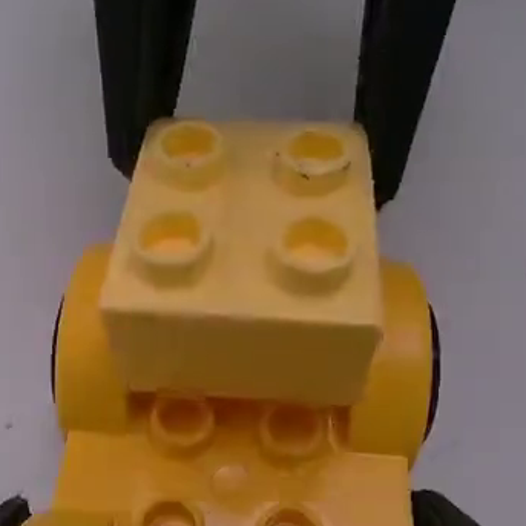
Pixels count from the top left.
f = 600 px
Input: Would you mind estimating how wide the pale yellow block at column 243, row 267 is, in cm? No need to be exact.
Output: 3 centimetres
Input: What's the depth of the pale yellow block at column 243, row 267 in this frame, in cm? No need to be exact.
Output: 7 centimetres
